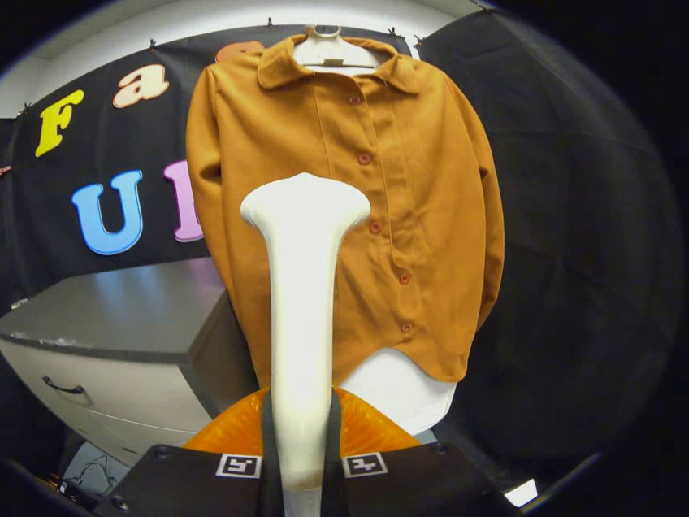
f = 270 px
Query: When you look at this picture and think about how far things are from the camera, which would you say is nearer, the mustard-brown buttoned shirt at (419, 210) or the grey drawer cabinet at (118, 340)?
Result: The grey drawer cabinet.
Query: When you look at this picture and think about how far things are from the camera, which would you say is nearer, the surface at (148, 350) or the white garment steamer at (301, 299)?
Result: The white garment steamer at (301, 299).
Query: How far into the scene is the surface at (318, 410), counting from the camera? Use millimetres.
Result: 101mm.
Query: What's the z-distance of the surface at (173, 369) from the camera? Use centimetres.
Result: 17.8cm.
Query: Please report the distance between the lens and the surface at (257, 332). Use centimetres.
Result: 31.1cm.
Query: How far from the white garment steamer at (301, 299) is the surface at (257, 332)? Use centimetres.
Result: 22.2cm.
